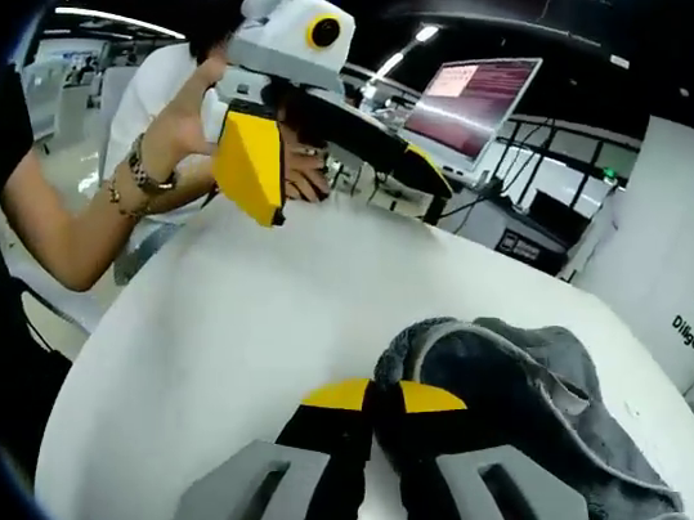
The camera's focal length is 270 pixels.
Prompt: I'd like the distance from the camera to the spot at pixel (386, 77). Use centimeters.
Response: 504.5cm

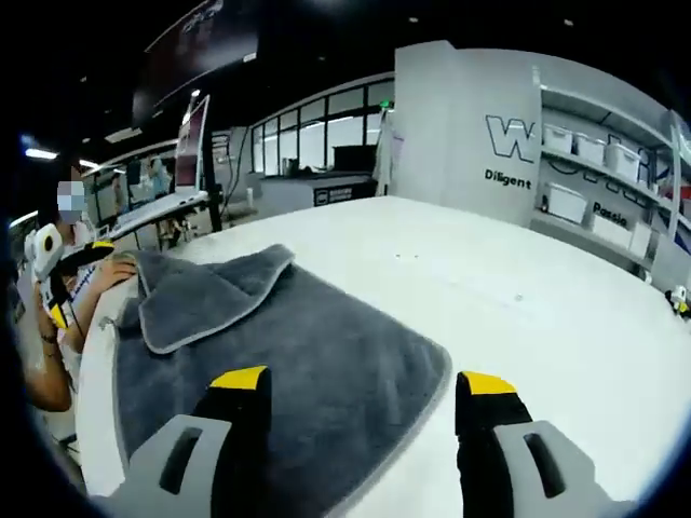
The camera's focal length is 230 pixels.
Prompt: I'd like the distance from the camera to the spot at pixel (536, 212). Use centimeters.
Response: 142.5cm

